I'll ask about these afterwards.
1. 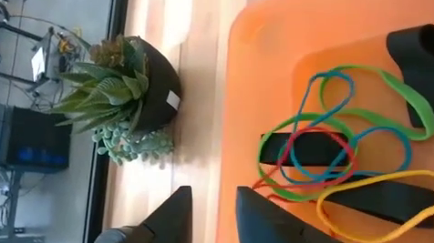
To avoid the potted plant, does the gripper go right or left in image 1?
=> right
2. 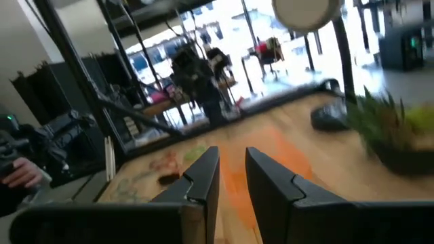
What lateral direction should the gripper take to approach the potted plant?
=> right
